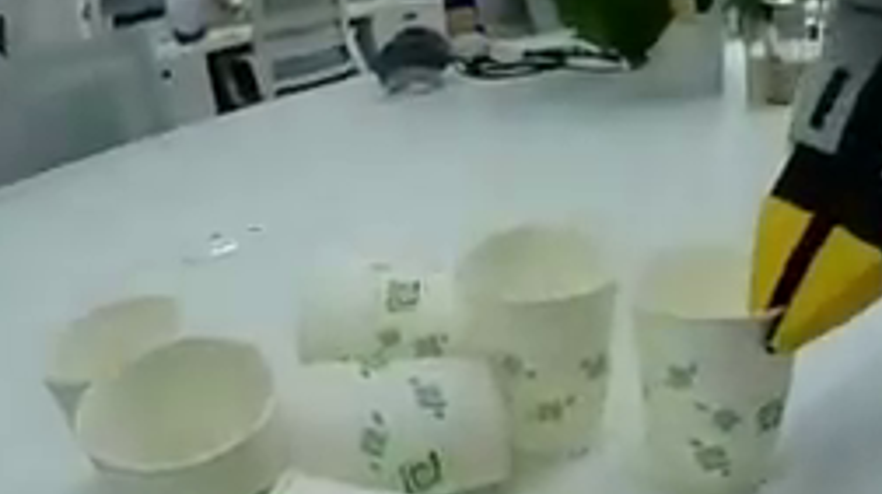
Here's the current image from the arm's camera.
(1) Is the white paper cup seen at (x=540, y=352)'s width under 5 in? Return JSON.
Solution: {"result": true}
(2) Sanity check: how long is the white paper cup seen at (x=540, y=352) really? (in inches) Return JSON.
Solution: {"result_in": 3.9}
